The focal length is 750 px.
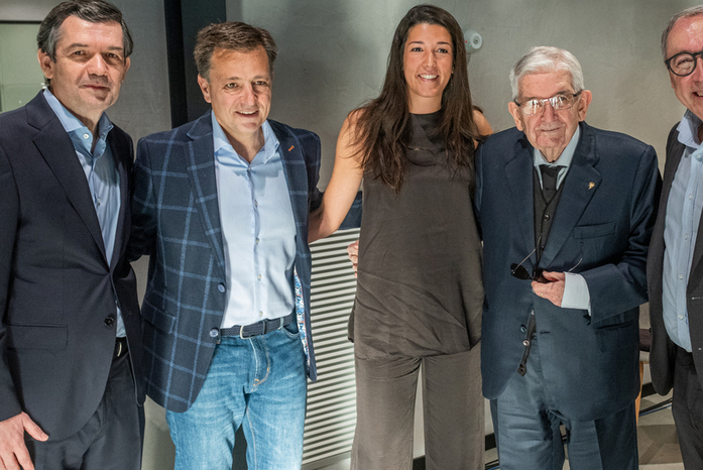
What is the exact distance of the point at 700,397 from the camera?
203cm

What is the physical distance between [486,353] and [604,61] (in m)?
2.37

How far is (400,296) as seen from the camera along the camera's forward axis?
8.07 feet

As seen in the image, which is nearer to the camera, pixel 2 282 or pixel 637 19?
pixel 2 282

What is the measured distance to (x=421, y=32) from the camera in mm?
2388

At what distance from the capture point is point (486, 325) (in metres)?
2.43

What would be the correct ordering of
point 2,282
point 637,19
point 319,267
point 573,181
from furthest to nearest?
point 637,19 → point 319,267 → point 573,181 → point 2,282

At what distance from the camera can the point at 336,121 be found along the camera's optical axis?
3291 mm

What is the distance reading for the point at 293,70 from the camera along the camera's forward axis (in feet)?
10.3

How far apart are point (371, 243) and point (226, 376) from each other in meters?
0.63

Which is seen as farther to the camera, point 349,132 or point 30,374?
point 349,132

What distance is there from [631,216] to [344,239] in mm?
1454

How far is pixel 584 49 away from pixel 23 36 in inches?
185

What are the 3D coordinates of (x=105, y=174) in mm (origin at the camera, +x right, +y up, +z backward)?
(-685, 168, -2157)

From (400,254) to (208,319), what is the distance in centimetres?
64

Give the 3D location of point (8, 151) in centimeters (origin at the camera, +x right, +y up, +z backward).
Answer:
(-83, 20, -189)

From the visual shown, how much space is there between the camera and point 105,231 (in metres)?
2.11

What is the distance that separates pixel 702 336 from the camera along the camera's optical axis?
6.36ft

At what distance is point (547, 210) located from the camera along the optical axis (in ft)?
7.58

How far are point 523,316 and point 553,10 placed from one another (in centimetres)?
214

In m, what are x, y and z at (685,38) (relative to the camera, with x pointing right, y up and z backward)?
(0.91, 0.53, -1.98)

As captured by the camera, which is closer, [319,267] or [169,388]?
[169,388]

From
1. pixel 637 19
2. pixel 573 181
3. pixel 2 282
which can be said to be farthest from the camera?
pixel 637 19
